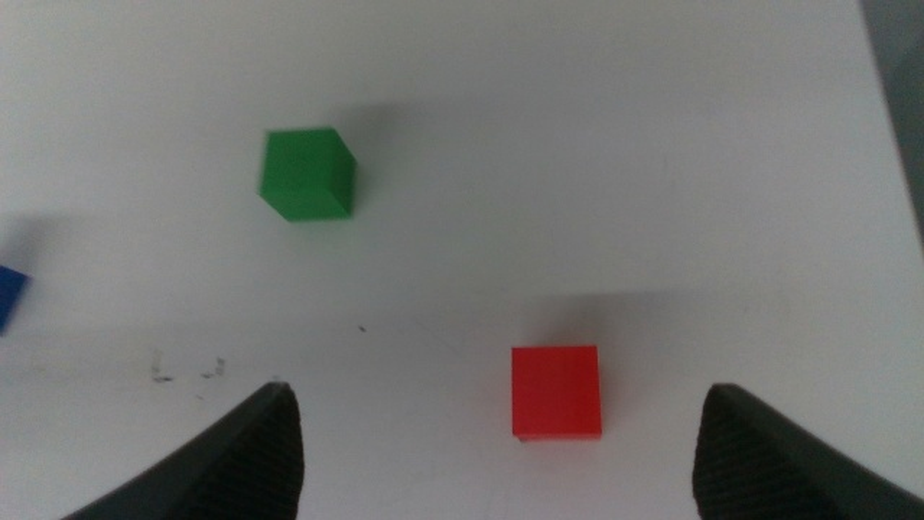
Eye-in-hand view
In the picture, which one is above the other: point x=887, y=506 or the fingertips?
In the picture, the fingertips are above point x=887, y=506.
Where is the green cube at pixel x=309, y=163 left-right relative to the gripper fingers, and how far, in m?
Approximately 0.113 m to the left.
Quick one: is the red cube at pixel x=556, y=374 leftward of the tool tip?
no
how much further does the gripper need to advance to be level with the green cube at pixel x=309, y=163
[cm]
About 34.4 cm.
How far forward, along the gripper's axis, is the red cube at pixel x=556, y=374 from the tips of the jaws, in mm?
226 mm forward.
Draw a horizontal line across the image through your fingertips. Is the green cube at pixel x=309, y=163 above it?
Yes.
